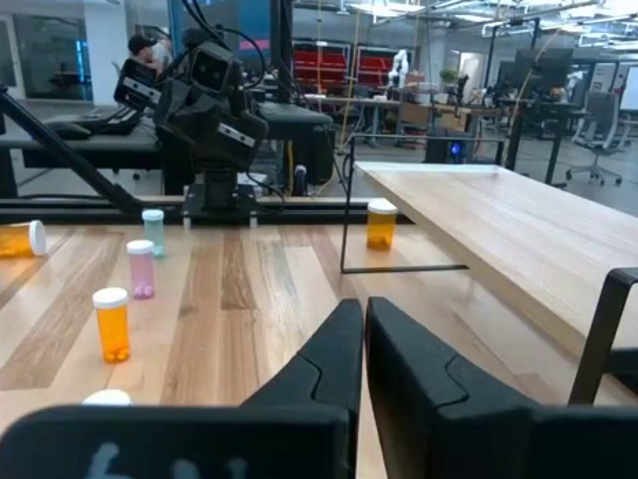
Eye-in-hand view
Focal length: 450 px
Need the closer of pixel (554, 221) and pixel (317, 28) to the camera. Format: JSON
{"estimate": "pixel (554, 221)"}
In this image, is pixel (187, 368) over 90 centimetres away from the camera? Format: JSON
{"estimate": false}
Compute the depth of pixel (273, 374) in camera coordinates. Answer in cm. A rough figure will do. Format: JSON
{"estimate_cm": 39}
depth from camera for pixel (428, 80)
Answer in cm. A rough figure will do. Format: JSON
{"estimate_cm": 389}
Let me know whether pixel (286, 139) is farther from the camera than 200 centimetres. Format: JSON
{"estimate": false}
